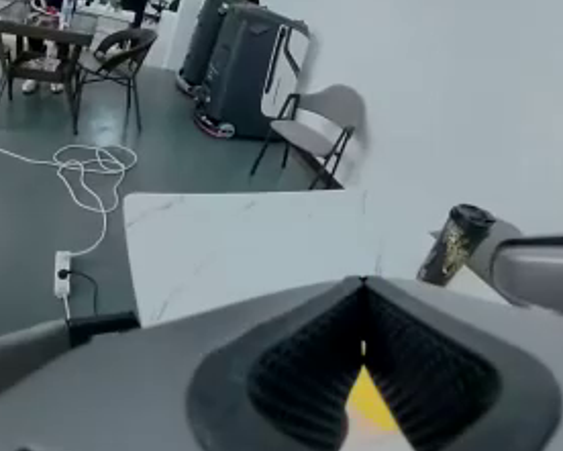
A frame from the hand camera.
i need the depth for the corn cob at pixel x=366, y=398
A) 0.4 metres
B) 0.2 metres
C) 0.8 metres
A)

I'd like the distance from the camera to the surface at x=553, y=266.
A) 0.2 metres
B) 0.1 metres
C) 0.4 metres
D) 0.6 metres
B)

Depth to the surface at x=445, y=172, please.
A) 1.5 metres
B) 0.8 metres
A)

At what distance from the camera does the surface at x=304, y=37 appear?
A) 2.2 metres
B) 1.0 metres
A)

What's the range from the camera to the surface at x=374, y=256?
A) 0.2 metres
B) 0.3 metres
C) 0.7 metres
C)

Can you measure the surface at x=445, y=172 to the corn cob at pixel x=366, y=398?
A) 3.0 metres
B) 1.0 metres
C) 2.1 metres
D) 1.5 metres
D)

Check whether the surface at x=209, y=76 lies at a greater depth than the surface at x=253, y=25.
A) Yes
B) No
A)

